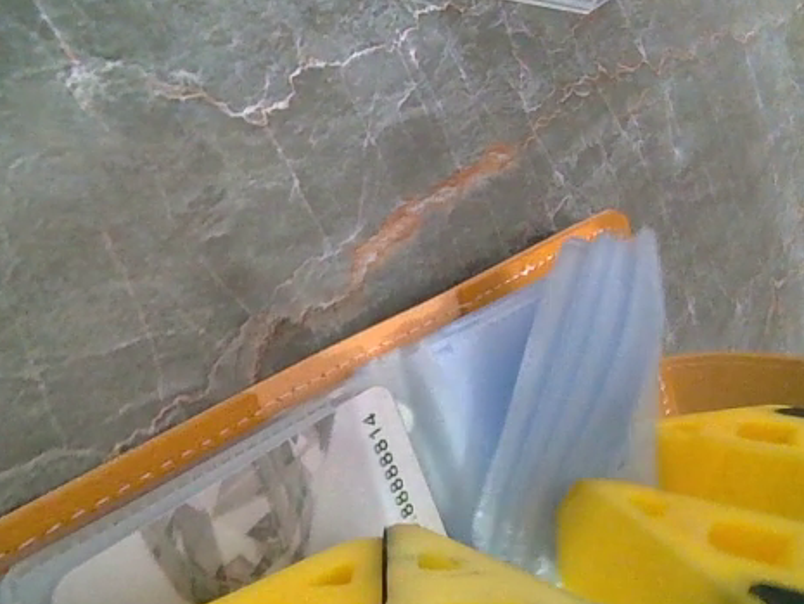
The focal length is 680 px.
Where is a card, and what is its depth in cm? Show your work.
Location: (344, 480)
Opposite edges: (52, 600), (415, 457)
Apparent size = √((415 - 52)² + (600 - 457)²) = 390 px
True size ≈ 5.4 cm
Distance from the camera = focal length × true size / apparent size = 680 × 5.4 / 390 = 9.4 cm
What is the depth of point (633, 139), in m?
0.185
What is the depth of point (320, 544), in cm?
9.7
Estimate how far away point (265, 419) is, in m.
0.099
